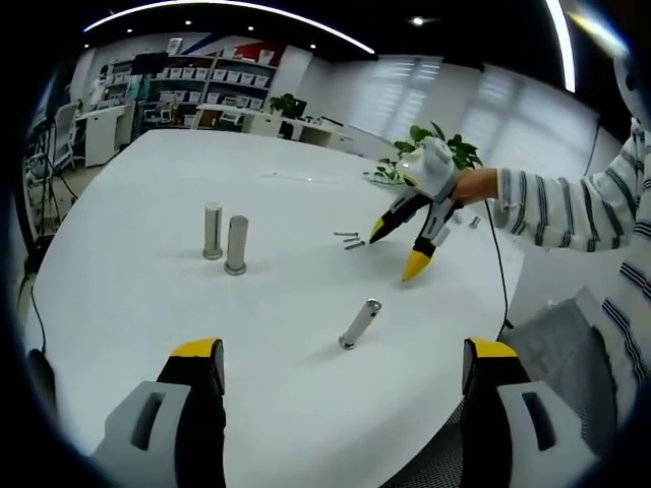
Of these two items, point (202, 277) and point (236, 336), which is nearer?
point (236, 336)

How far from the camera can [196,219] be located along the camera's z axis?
0.264 metres

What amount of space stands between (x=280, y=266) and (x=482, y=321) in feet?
1.183

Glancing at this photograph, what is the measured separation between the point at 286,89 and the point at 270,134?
2618 millimetres

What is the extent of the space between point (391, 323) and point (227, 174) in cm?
44.7

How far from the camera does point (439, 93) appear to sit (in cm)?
225.8

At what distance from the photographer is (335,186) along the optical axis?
593 millimetres

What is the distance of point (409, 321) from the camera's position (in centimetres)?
26.1

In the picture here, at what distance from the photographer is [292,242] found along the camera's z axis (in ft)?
1.014

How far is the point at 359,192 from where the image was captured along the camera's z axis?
63.3cm

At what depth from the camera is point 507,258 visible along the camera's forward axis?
826mm

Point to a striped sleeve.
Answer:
(569, 207)

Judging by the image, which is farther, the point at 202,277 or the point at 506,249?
the point at 506,249

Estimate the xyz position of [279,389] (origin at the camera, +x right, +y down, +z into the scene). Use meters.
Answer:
(-0.049, 0.112, 0.140)

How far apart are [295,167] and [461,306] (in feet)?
1.922

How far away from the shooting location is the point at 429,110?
96.05 inches

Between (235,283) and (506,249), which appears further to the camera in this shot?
(506,249)

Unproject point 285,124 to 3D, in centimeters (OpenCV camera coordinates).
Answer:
(-95.7, -215.3, 319.9)
